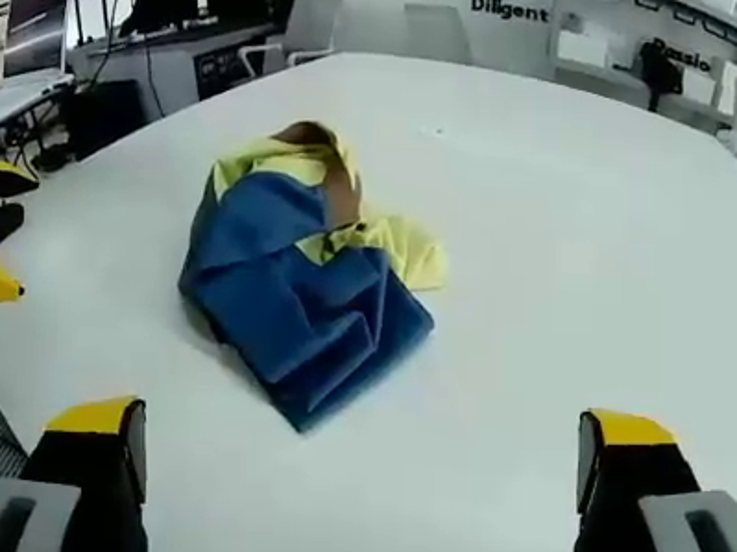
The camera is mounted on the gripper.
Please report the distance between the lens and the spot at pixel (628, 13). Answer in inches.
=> The depth is 64.4 in.
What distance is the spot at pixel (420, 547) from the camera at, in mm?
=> I'd say 153 mm.
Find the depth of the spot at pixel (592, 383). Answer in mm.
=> The camera is 223 mm from the spot at pixel (592, 383).
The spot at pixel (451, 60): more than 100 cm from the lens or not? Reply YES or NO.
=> YES
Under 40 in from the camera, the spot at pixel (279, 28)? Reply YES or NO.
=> NO
